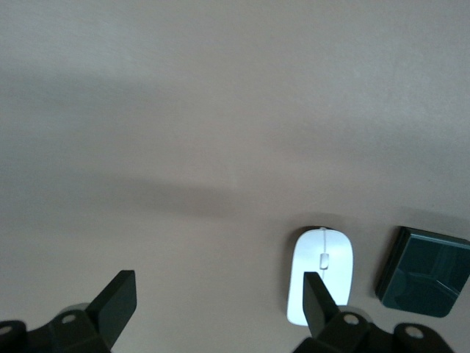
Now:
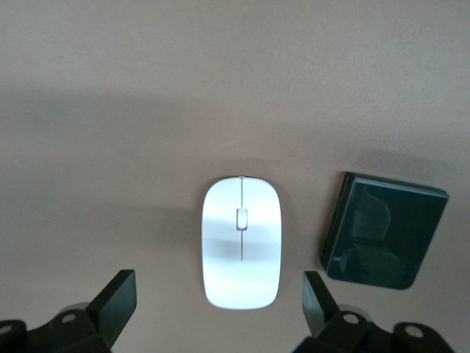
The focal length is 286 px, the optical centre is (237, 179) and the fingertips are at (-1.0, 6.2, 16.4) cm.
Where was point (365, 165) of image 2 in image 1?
[416, 222]
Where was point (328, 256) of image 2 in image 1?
[384, 288]
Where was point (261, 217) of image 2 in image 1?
[338, 260]
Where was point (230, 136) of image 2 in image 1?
[316, 197]
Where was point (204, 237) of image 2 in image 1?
[293, 274]
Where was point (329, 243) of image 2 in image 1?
[384, 278]
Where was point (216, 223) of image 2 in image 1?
[303, 264]
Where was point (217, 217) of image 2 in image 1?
[304, 259]
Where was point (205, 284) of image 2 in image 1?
[289, 309]
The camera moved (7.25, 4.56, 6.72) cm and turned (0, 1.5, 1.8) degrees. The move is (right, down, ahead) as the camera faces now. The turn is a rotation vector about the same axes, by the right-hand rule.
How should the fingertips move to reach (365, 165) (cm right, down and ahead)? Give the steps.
Same point in image 1: (416, 222)
Lens distortion: small
Without the rotation = (416, 222) rotated by (0, -1.5, -1.8) degrees = (407, 216)
Parallax in y = 216 - 165 = 51 px
Pixels from centre = 216 - 179 = 37 px
Depth = (focal length · move down - pixels from centre · move ahead) / parallax = (286 · 4.56 - 37 · 6.72) / 51 = (1304.16 - 248.64) / 51 = 1055.52 / 51 = 20.7 cm
Right of the camera = (x - centre x) · depth / focal length = (365 - 237) · 20.7 / 286 = 9.3 cm
Down from the camera = (y - centre y) · depth / focal length = (165 - 179) · 20.7 / 286 = -1.0 cm
From the fingertips = (right, down, depth) - fingertips = (9.3, -1.0, 20.7) - (-1.0, 6.2, 16.4) = (10.3, -7.2, 4.3) cm
Would closing now pinch that exact spot? no
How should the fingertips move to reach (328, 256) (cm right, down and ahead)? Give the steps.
Same point in image 1: (384, 288)
Lens distortion: small
Without the rotation = (384, 288) rotated by (0, -1.5, -1.8) degrees = (378, 282)
Parallax in x = 378 - 328 = 50 px
Pixels from centre = 378 - 237 = 141 px
Depth = (focal length · move right - pixels from centre · move ahead) / parallax = (286 · 7.25 - 141 · 6.72) / 50 = (2073.5 - 947.52) / 50 = 1125.98 / 50 = 22.5 cm
Right of the camera = (x - centre x) · depth / focal length = (328 - 237) · 22.5 / 286 = 7.2 cm
Down from the camera = (y - centre y) · depth / focal length = (256 - 179) · 22.5 / 286 = 6.1 cm
From the fingertips = (right, down, depth) - fingertips = (7.2, 6.1, 22.5) - (-1.0, 6.2, 16.4) = (8.2, -0.1, 6.1) cm
Would closing now pinch that exact spot? no
